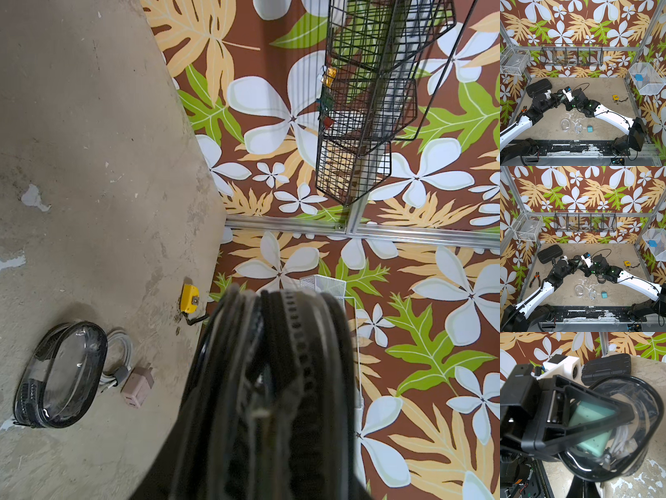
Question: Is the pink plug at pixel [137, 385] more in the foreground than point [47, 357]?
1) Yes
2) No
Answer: 2

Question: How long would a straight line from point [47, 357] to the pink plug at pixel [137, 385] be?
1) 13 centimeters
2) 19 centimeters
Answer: 2

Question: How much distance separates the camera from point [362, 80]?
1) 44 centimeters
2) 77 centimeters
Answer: 1

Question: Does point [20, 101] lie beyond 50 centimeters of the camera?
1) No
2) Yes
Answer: 1

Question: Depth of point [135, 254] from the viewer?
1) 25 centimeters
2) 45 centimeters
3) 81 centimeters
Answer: 2

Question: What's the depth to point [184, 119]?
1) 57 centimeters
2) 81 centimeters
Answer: 1

